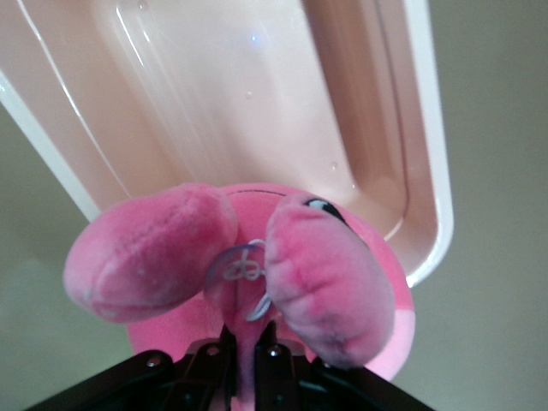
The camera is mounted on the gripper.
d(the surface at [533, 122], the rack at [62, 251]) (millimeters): Not in view
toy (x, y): [329, 277]
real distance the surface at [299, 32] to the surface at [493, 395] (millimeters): 670
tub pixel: [258, 103]
